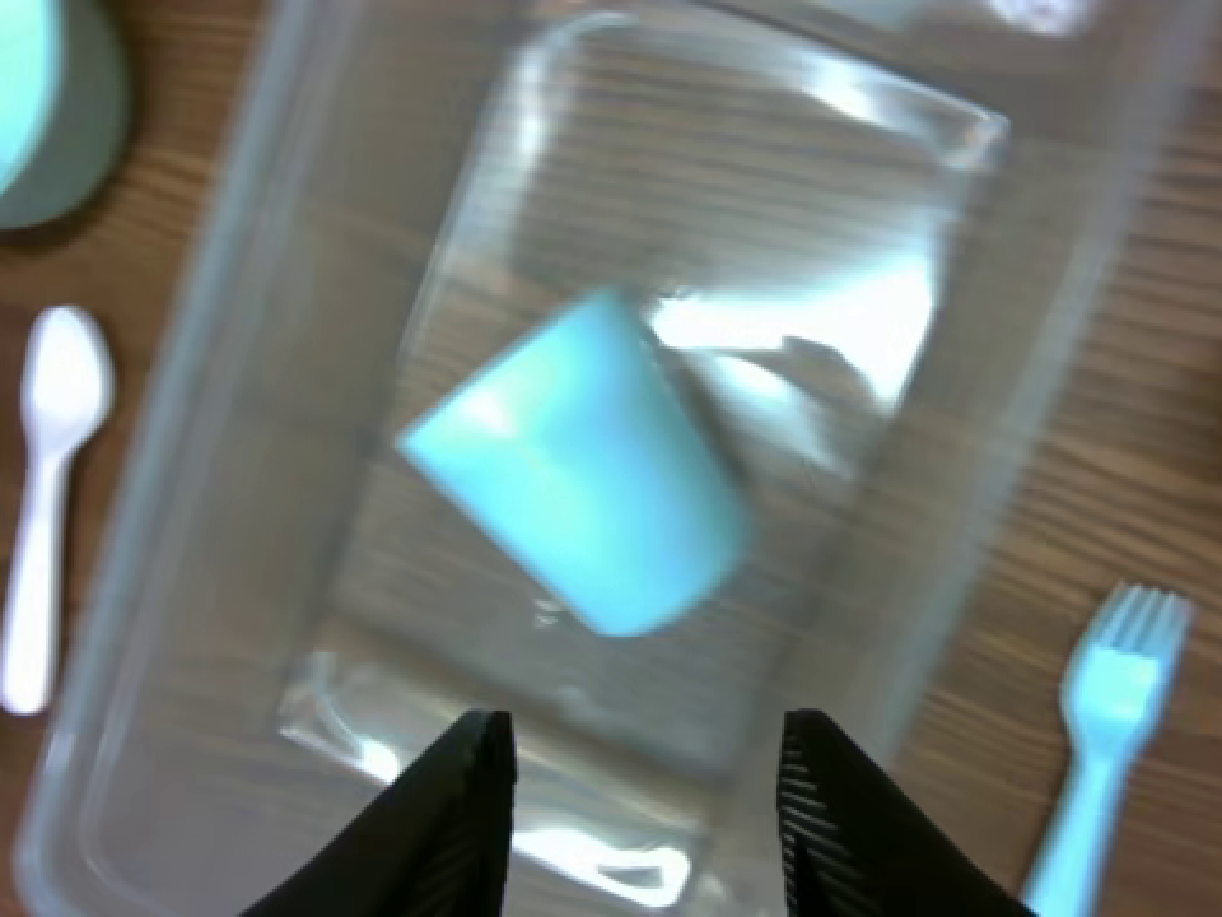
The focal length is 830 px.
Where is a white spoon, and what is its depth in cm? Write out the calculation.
Position in the image: (70, 365)
Opposite edges: (20, 714), (78, 308)
Size in the image = √((78 - 20)² + (714 - 308)²) = 410 px
True size ≈ 16.2 cm
Depth = focal length × true size / size in the image = 830 × 16.2 / 410 = 32.8 cm
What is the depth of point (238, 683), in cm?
31.0
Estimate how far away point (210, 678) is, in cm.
31.2
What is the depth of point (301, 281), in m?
0.294
